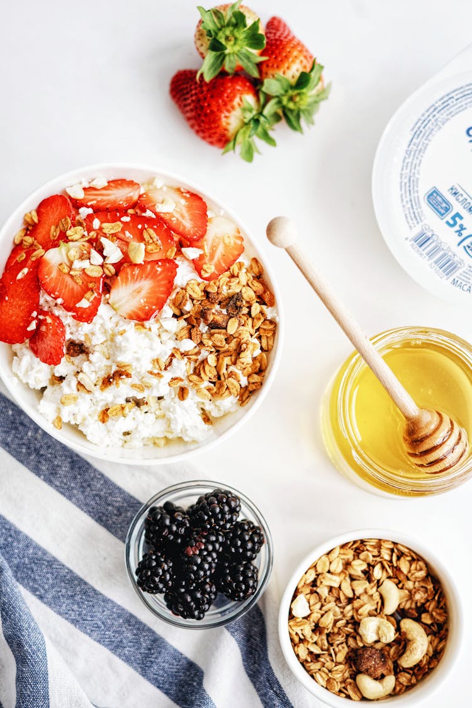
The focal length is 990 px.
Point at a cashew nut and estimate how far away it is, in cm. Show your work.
Pixel: (413, 643)
Endpoints: (409, 668), (413, 620)
Apparent span = √((413 - 409)² + (668 - 620)²) = 48 px
Physical span ≈ 2.4 cm
Distance from the camera = focal length · physical span / apparent span = 990 · 2.4 / 48 = 49.5 cm
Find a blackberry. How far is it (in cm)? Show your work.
Pixel: (199, 559)
Endpoints: (182, 586), (216, 530)
Apparent span = √((216 - 182)² + (586 - 530)²) = 66 px
Physical span ≈ 3.1 cm
Distance from the camera = focal length · physical span / apparent span = 990 · 3.1 / 66 = 46.5 cm
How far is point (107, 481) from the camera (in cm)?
51.9
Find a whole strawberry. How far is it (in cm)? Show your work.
Pixel: (291, 75)
Endpoints: (273, 17), (301, 130)
Apparent span = √((301 - 273)² + (130 - 17)²) = 116 px
Physical span ≈ 5.9 cm
Distance from the camera = focal length · physical span / apparent span = 990 · 5.9 / 116 = 50.4 cm
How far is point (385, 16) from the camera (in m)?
0.52
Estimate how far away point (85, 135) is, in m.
0.52
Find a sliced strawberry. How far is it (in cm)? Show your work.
Pixel: (136, 233)
Endpoints: (86, 217), (175, 247)
Apparent span = √((175 - 86)² + (247 - 217)²) = 94 px
Physical span ≈ 4.3 cm
Distance from the camera = focal length · physical span / apparent span = 990 · 4.3 / 94 = 45.3 cm
